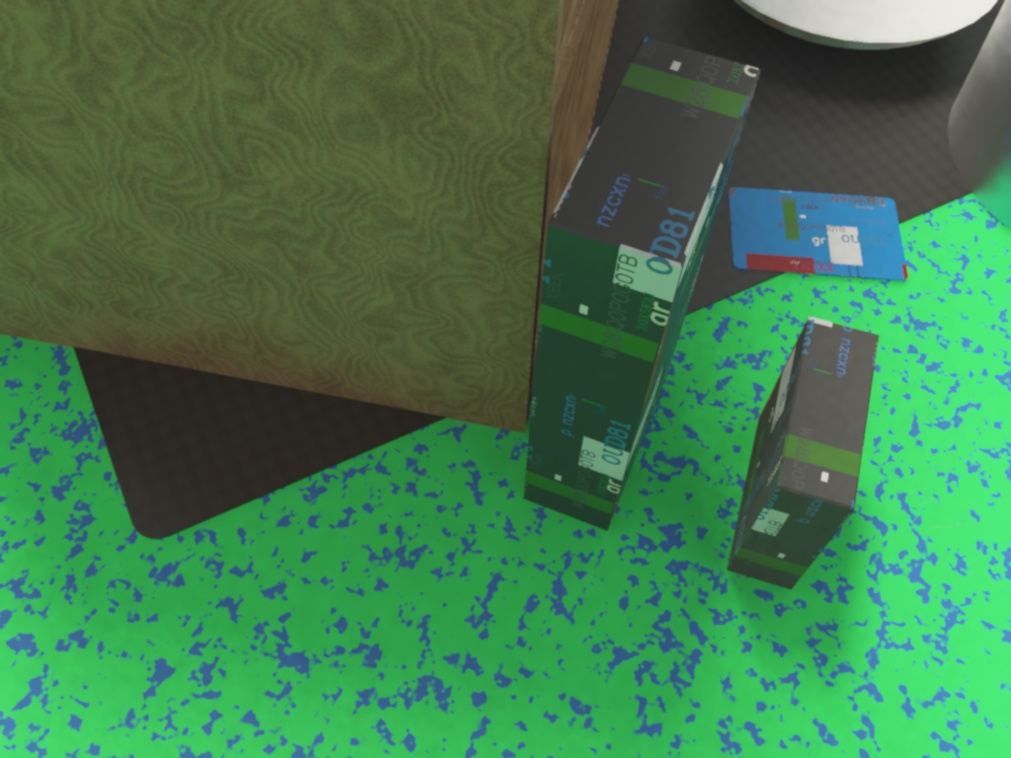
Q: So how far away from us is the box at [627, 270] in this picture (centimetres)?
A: The box at [627, 270] lies at roughly 26.2 cm from the camera.
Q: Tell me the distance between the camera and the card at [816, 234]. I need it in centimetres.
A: The camera depth at the card at [816, 234] is 48.9 cm.
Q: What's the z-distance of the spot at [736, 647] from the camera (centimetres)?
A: The spot at [736, 647] appears at a camera distance of 37.8 cm.
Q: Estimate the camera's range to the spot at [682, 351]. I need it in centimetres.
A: Seen from the camera, the spot at [682, 351] lies at a depth of 45.2 cm.
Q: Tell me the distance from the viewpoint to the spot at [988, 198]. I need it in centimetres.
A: The spot at [988, 198] is at a depth of 49.8 cm.
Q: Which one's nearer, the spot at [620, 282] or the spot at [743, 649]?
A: In the comparison between the spot at [620, 282] and the spot at [743, 649], the closer to the camera is the spot at [620, 282].
